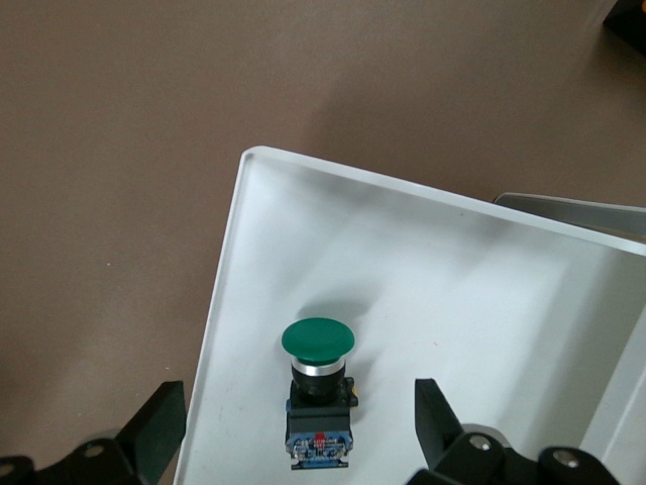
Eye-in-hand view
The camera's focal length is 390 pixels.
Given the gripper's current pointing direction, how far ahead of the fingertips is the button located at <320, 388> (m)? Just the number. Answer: 0.039
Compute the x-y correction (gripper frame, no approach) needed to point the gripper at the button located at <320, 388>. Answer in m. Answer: right: 0.009; down: 0.021
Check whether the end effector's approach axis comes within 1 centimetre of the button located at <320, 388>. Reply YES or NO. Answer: NO
